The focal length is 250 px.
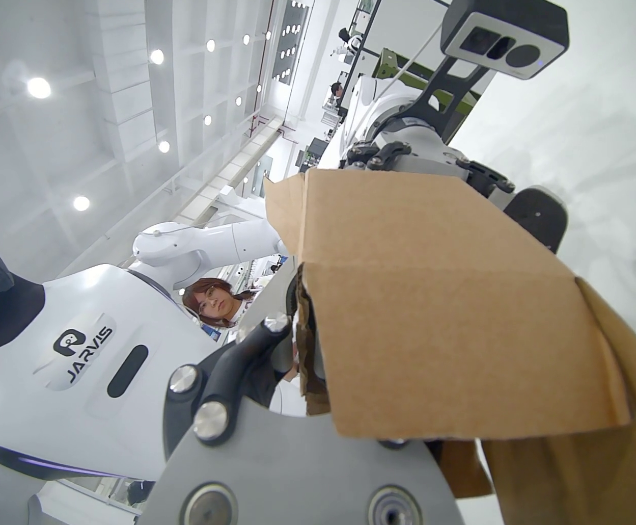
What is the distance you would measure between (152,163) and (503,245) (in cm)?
567.5

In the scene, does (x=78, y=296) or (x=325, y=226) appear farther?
(x=78, y=296)

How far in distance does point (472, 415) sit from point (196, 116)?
6204mm

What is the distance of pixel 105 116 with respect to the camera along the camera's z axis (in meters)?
3.496

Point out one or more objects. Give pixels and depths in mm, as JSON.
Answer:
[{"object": "cardboard", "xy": [443, 311], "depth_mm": 60}]

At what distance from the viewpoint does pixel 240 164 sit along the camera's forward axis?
19.148ft

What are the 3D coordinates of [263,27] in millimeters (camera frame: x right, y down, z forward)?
(-1332, -5650, 5276)

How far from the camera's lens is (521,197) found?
0.143 metres

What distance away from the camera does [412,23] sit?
1146mm

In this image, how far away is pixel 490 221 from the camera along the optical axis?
9.5cm

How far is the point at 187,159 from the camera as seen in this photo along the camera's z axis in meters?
5.003

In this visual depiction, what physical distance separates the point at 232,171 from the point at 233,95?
1748 millimetres

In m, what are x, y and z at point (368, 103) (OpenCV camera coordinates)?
(0.054, -0.173, 0.250)

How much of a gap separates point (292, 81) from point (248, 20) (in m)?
1.544

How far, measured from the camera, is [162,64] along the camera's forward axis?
12.513 ft

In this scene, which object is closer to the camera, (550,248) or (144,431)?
(550,248)

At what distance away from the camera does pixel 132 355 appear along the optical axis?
12.43 inches

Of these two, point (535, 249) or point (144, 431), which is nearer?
point (535, 249)
